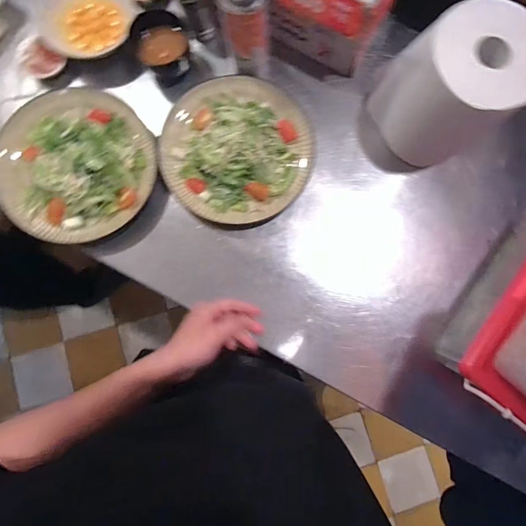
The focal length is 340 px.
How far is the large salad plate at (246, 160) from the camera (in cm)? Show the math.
Edge pixels: (158, 151), (315, 151)
Real size ≈ 25.3 cm
Size in the image = 315 - 158 = 157 px
Distance = focal length × real size / size in the image = 340 × 25.3 / 157 = 54.8 cm
